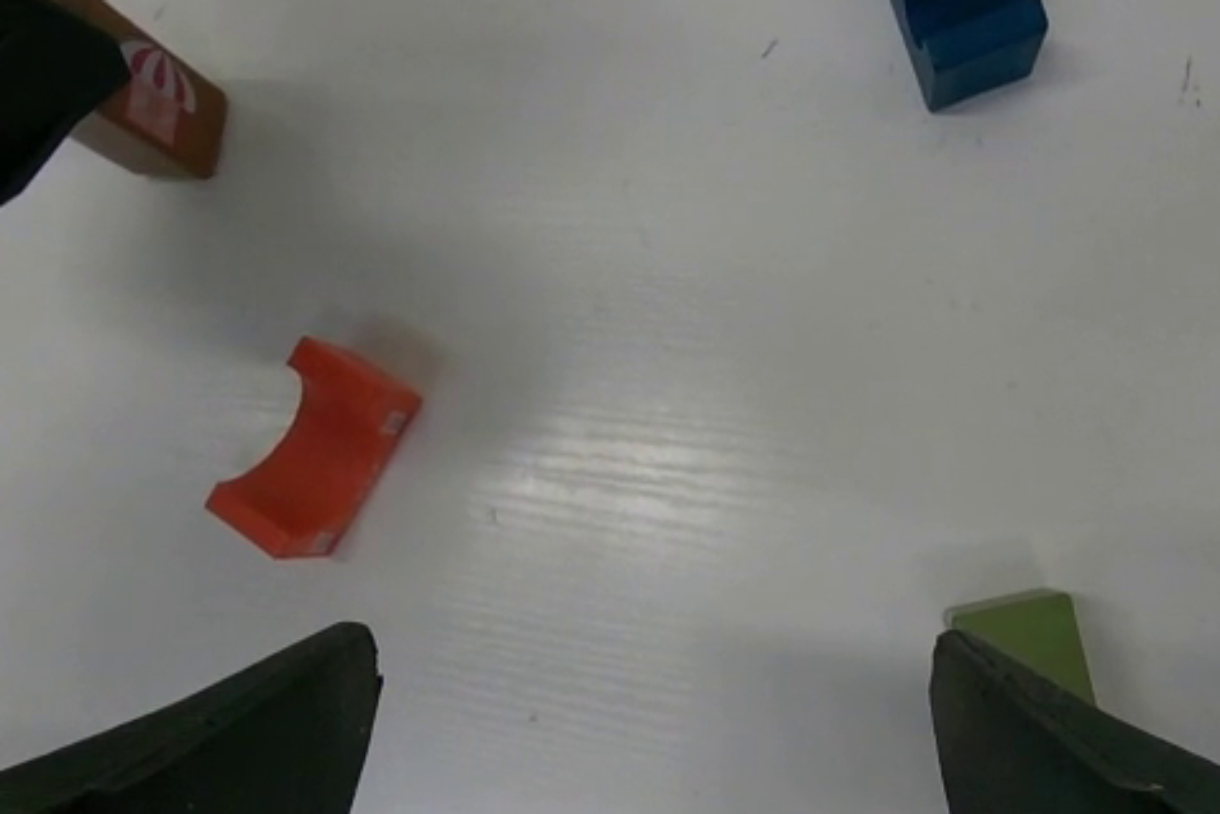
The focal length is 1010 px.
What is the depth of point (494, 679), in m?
0.305
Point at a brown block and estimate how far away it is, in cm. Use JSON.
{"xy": [162, 126], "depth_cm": 29.8}
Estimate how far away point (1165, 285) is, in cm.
27.4
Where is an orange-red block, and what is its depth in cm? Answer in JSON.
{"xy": [297, 502], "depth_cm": 30.1}
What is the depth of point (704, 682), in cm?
29.4
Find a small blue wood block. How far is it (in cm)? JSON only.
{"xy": [975, 31], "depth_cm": 25.8}
